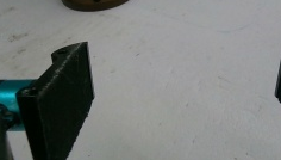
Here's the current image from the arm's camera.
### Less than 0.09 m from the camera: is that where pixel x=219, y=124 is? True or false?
False.

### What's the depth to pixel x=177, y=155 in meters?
0.180 m from the camera.

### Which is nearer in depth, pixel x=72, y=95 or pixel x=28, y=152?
Pixel x=72, y=95, I think.

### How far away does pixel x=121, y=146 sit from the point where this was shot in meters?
Close to 0.191 m.

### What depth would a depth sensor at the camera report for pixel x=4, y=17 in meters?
Close to 0.344 m.

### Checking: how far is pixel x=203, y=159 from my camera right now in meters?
Around 0.175 m.

